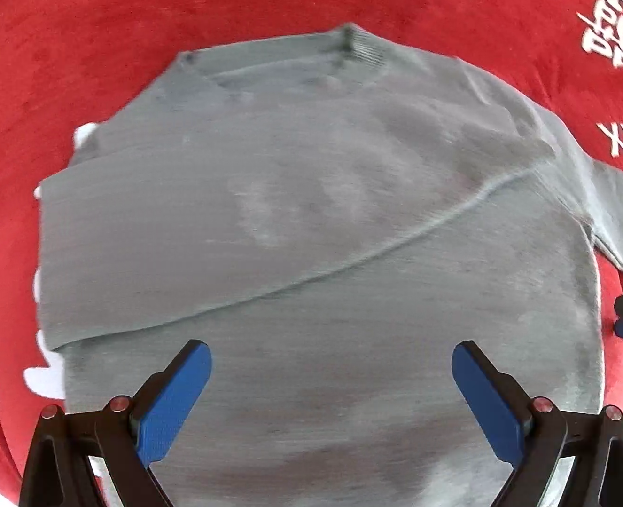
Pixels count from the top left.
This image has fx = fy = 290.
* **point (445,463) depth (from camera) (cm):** 10.7
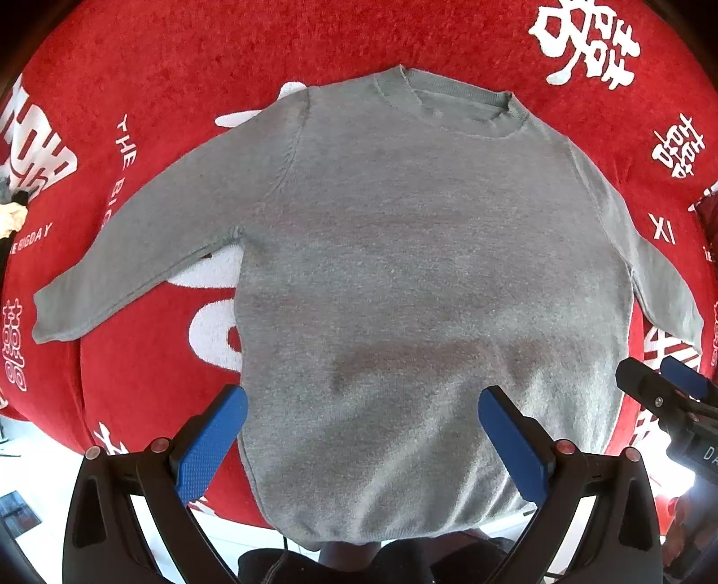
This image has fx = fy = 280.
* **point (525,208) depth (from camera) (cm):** 22.4
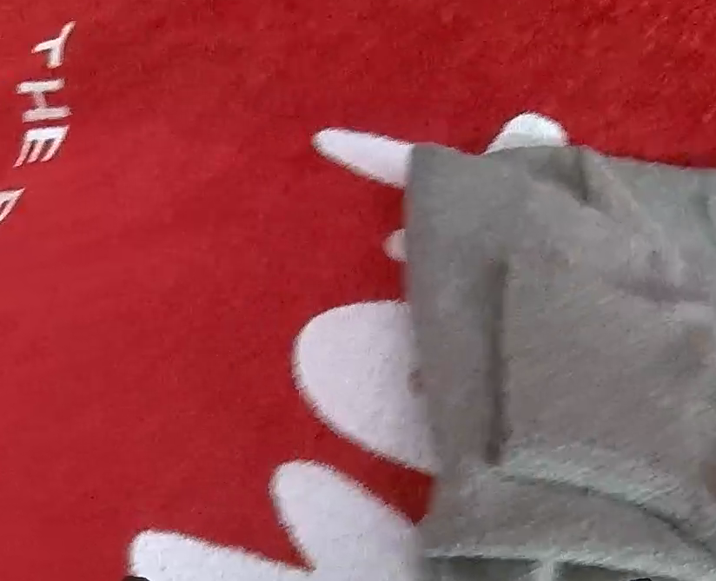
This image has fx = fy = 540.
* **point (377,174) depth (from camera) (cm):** 23.1
